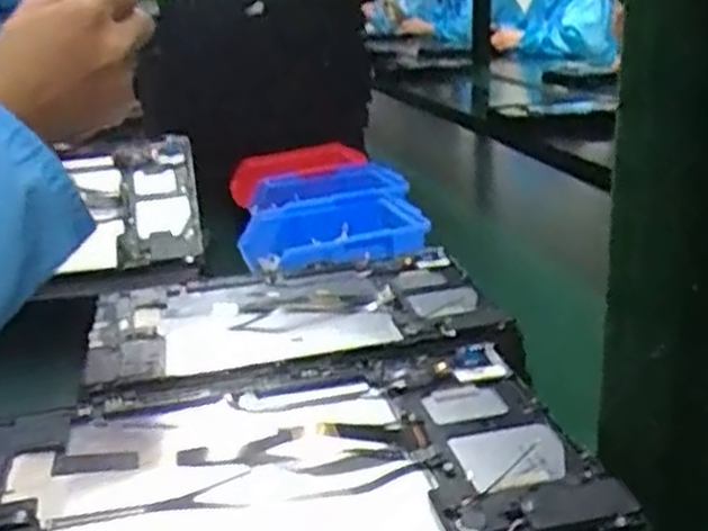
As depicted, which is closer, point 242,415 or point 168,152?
point 242,415

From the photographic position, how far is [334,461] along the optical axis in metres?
0.330

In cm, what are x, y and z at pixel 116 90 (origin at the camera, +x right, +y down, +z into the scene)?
(-16.2, -11.9, 58.3)

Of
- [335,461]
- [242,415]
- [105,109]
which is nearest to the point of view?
[335,461]

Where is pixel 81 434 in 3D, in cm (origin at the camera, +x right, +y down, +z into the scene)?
(-11.5, 7.2, 36.3)

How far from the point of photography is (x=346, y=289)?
56.7 centimetres

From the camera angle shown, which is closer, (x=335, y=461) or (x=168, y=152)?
(x=335, y=461)

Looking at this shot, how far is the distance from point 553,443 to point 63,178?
0.333 metres

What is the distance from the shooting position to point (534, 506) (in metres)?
0.287

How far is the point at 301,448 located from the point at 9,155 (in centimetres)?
29.3

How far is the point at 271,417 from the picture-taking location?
0.363 meters

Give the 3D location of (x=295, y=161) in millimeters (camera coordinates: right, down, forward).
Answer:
(-61, -109, 891)

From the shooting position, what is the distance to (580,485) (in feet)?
0.982

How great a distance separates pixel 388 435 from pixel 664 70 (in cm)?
17.0

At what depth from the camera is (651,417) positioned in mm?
339

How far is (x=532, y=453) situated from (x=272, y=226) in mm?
437

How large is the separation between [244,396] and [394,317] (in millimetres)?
145

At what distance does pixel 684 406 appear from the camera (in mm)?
334

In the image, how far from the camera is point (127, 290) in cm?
58.3

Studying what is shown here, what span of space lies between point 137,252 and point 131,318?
0.611 feet

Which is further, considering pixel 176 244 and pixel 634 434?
pixel 176 244

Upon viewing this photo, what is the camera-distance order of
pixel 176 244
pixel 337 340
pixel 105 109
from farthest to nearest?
pixel 176 244 > pixel 105 109 > pixel 337 340

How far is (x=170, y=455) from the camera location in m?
0.340
